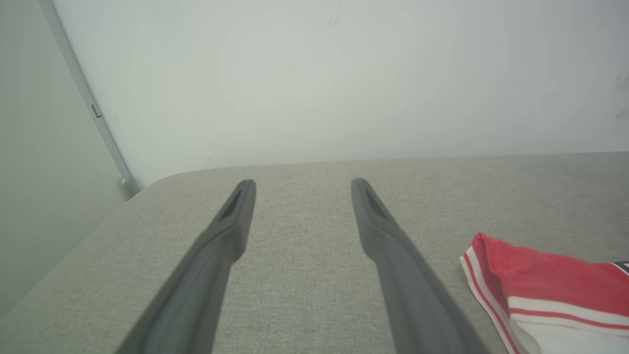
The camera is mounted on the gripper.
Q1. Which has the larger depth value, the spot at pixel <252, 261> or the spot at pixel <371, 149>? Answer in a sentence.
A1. It's the spot at pixel <371, 149>.

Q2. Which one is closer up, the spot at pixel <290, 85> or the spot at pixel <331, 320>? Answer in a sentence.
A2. The closer one is the spot at pixel <331, 320>.

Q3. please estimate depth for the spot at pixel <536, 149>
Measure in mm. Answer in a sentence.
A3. It's about 645 mm away.

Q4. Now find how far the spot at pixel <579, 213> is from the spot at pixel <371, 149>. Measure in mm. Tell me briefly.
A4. About 441 mm apart.

